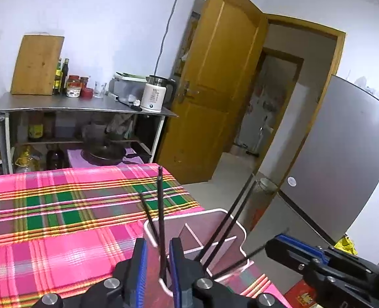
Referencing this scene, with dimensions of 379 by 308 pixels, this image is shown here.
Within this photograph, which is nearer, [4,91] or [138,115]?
[4,91]

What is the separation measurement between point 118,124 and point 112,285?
1.53 m

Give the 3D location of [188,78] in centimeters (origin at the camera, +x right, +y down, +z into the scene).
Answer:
(0.4, -58.0, 147.9)

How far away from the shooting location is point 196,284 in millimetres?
72

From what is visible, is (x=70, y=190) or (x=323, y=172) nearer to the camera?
(x=70, y=190)

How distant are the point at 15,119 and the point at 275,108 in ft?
13.27

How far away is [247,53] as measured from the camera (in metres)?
1.73

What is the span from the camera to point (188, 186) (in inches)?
80.75

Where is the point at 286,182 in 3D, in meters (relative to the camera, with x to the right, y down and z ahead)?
(0.582, 0.141, 1.101)

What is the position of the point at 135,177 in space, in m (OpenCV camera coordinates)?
(-0.160, 0.067, 0.587)

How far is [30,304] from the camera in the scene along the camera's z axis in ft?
0.52

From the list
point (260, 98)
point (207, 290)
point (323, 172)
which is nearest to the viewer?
point (207, 290)

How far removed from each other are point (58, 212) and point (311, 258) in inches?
16.96

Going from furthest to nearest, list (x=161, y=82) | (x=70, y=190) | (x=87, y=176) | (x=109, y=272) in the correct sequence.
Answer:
(x=161, y=82) → (x=87, y=176) → (x=70, y=190) → (x=109, y=272)

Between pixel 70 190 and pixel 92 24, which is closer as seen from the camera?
pixel 70 190

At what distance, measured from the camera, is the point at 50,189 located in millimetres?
396

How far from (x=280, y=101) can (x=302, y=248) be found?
151.47 inches

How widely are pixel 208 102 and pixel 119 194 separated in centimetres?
139.7

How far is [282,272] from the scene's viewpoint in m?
1.10

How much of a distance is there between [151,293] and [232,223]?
0.459 feet

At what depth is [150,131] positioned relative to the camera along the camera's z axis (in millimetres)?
1598

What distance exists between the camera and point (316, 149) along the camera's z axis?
3.177 ft

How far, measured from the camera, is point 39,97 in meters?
1.02
